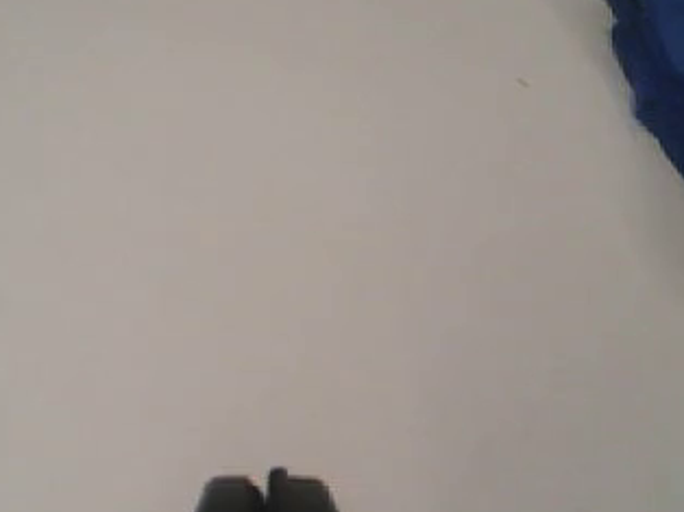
Q1. Assess if the spot at pixel <676, 362> is at a larger distance from the camera than the spot at pixel <279, 149>.
A1. No.

Q2. Distance of the spot at pixel <678, 317> relative to the spot at pixel <279, 149>? A rough figure will do.
A2. 14 centimetres.

Q3. Compute the depth of the spot at pixel <652, 458> in camera coordinates. A rough figure will do.
A3. 28 centimetres.

